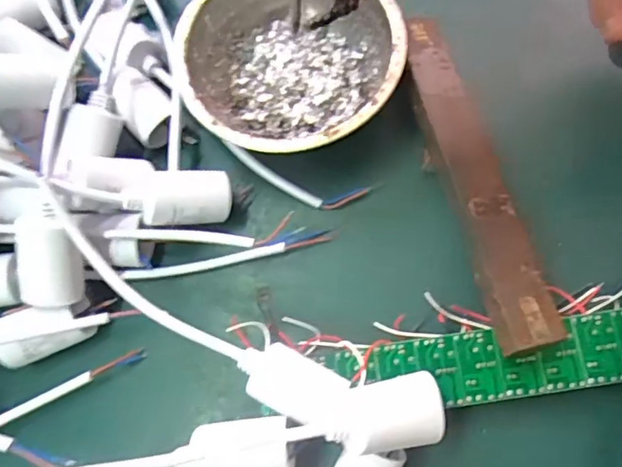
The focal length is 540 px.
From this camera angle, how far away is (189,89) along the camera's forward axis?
0.32 meters

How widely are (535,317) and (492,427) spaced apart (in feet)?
0.21

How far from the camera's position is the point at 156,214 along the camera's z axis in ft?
0.99

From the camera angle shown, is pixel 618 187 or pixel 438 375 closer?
pixel 438 375

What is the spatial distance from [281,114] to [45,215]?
0.14 metres

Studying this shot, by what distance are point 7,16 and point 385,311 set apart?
280 millimetres

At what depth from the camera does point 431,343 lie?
275 mm

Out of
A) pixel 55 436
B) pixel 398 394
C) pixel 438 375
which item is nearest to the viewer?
pixel 398 394

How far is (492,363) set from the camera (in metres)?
0.27

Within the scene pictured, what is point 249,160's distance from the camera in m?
0.32

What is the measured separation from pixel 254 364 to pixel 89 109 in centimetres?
17.5

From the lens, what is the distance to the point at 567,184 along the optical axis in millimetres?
307

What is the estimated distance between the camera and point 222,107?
33.8 centimetres

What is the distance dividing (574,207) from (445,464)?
16.1 centimetres

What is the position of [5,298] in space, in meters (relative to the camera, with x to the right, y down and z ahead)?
(-0.164, 0.036, 0.316)

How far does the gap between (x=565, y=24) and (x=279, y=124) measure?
0.674 feet

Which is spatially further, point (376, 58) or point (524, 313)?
point (376, 58)

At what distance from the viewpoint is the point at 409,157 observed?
1.057 ft

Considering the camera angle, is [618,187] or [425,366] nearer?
[425,366]

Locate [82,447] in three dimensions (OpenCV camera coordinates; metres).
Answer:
(-0.119, 0.112, 0.299)

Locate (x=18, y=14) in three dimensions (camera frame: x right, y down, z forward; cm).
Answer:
(-16.9, -12.8, 34.4)

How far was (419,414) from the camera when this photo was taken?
24.1 cm

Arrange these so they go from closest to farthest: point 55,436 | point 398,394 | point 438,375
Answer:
1. point 398,394
2. point 438,375
3. point 55,436
